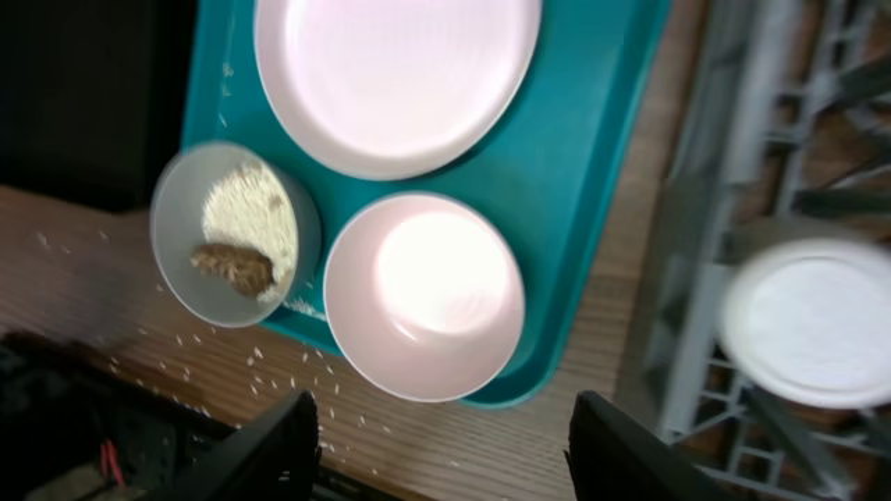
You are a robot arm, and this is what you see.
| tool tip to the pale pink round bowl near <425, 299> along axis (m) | 0.18 |
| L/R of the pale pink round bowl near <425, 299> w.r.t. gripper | left |
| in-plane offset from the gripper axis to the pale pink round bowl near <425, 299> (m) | 0.01 to the left, 0.08 down |
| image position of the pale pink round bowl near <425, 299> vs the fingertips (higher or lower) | higher |
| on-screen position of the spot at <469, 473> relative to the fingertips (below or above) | below |
